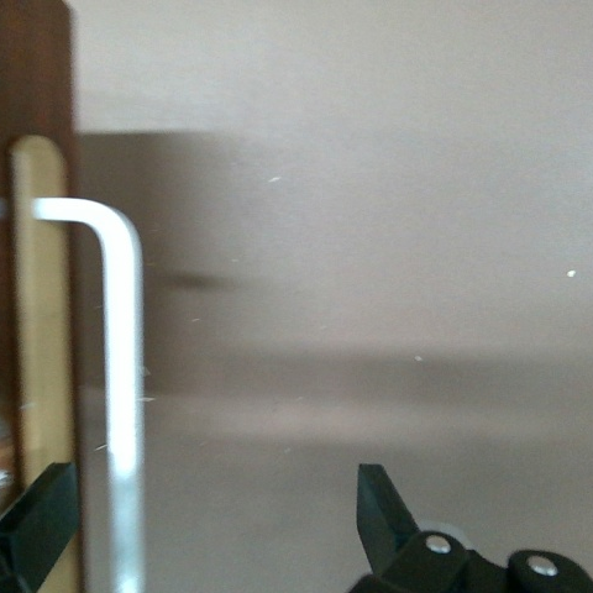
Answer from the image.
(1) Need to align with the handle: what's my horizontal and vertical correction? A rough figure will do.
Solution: Slide 4cm left and 8cm up.
